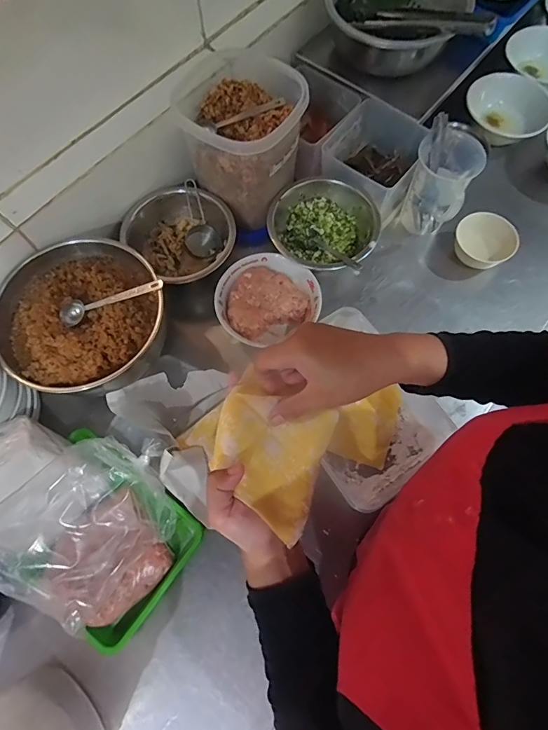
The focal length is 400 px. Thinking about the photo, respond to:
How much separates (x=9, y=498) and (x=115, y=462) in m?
0.113

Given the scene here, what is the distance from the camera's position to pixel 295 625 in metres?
0.321

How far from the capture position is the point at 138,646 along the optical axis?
0.481 m

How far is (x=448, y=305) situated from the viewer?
2.028 ft

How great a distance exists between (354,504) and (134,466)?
274 mm

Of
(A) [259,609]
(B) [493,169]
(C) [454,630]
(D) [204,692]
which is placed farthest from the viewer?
(B) [493,169]

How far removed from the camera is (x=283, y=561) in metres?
0.330

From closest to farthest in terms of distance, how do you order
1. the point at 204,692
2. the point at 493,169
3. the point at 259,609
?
the point at 259,609 < the point at 204,692 < the point at 493,169

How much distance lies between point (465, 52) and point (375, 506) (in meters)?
0.776

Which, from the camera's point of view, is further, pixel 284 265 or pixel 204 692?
pixel 284 265

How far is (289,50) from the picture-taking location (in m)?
0.666

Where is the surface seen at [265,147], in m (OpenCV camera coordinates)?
(-0.011, -0.286, 0.520)

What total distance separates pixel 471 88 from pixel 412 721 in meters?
0.876

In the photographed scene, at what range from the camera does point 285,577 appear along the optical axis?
0.327 m

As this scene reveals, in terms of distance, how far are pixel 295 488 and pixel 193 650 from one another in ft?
0.958

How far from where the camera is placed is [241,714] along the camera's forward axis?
17.95 inches

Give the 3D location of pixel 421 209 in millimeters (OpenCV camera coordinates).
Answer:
(232, -245, 621)

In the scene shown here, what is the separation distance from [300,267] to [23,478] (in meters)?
0.441

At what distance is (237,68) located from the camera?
1.944ft

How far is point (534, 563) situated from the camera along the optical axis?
0.615ft

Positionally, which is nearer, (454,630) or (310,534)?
(454,630)

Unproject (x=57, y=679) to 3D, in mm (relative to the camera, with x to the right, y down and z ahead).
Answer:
(-247, 360, 452)

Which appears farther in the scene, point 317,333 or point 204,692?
point 204,692
